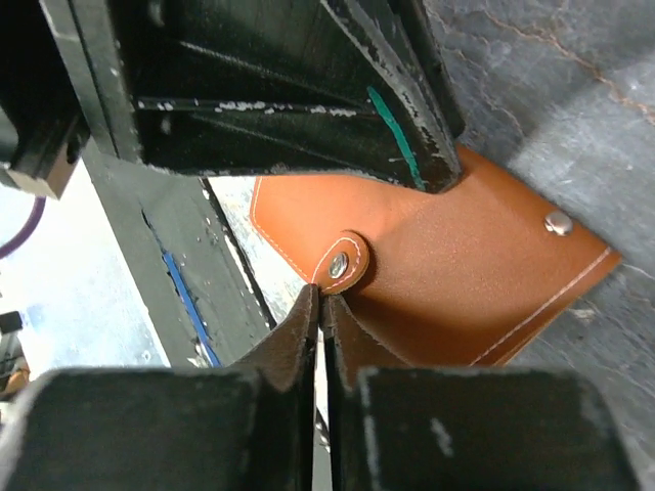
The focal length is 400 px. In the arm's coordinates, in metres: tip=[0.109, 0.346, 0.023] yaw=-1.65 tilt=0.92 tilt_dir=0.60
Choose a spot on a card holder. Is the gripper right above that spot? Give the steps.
Card holder: pixel (461, 277)
Spot straight below the gripper: (342, 284)
Offset right in the image ≈ 0.051 m
Offset up in the image ≈ 0.016 m
Image right, in the arm's axes = (cos(yaw), sin(yaw)) = (cos(-1.65), sin(-1.65)) = (-0.079, -0.997)
Image up, in the arm's axes = (-sin(yaw), cos(yaw)) = (0.997, -0.079)
Move = offset right · image right + offset up · image up = 0.051 · (-0.079, -0.997) + 0.016 · (0.997, -0.079) = (0.012, -0.052) m
Goal = tip + move = (0.109, 0.346) + (0.012, -0.052) = (0.121, 0.294) m
Length of the move = √(0.012² + (-0.052)²) = 0.053 m
Lined up (within 0.02 m)? 0.053 ≥ 0.02, so no
